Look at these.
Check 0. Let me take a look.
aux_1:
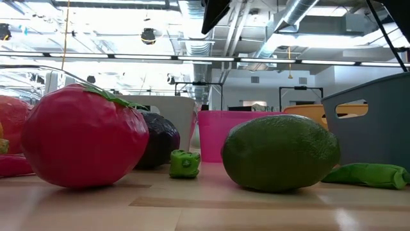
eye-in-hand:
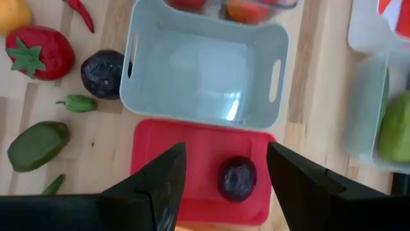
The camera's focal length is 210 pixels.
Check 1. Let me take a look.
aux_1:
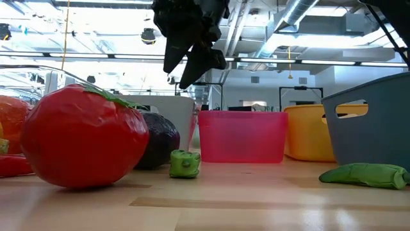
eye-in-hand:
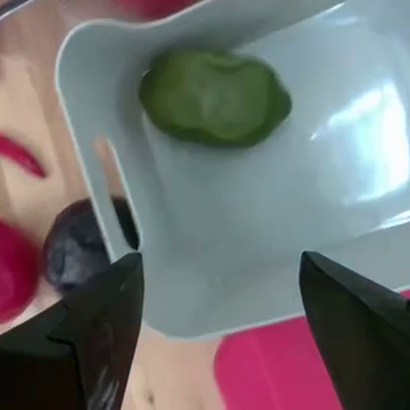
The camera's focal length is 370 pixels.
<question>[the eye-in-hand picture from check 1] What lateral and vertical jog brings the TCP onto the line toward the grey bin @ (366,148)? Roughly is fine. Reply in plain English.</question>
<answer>That's 0.09 m right and 0.02 m up.</answer>
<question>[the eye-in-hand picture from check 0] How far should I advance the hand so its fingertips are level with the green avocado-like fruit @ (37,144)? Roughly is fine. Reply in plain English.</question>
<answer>0.13 m in the pointing direction.</answer>
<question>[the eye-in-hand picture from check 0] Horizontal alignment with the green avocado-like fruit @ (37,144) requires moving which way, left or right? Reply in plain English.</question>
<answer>Left, as far as I can tell.</answer>
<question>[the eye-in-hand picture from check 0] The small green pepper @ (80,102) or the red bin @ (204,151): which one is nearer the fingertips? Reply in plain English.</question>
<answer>My pick is the red bin.</answer>
